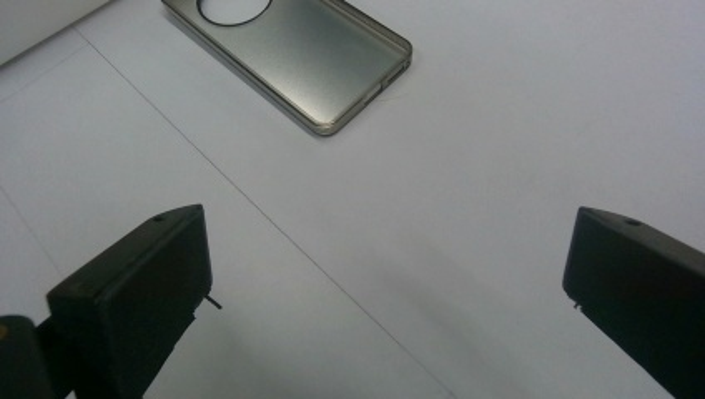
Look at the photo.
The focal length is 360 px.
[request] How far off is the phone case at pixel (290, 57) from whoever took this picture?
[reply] 22.6 cm
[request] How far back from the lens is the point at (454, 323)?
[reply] 15.9 cm
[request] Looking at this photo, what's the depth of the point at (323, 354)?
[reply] 15.8 cm
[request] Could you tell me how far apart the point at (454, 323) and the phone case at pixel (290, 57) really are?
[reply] 17.9 cm
